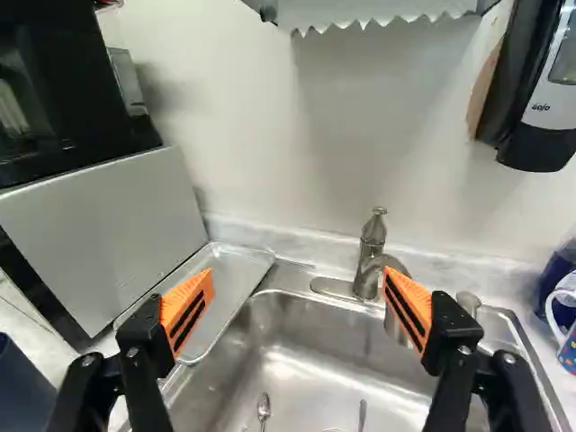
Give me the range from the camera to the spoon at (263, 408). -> I'd estimate 19.5 inches.
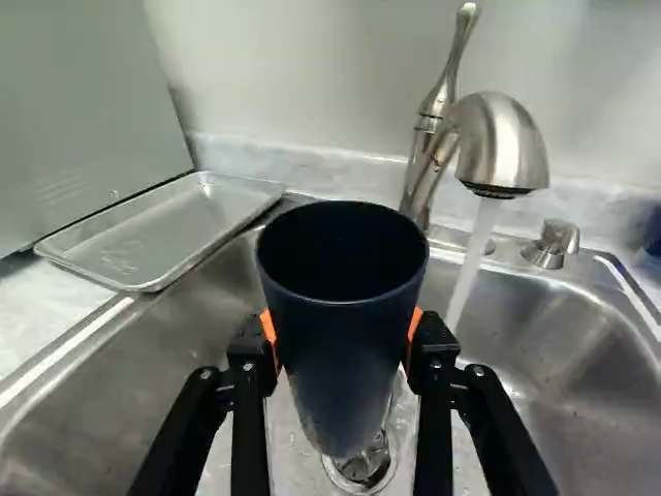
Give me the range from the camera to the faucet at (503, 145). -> I'd estimate 5.6 inches.
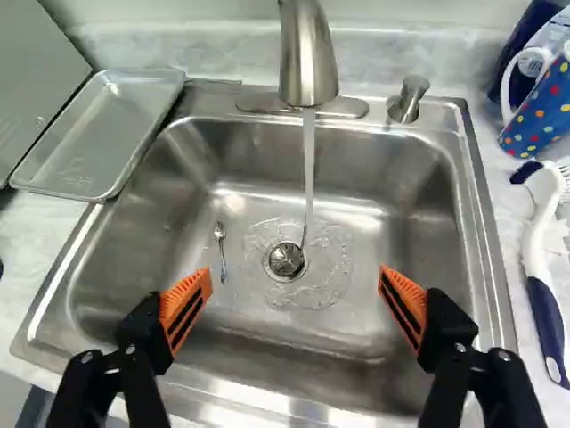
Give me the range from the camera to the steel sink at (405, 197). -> I'd estimate 17.4 inches.
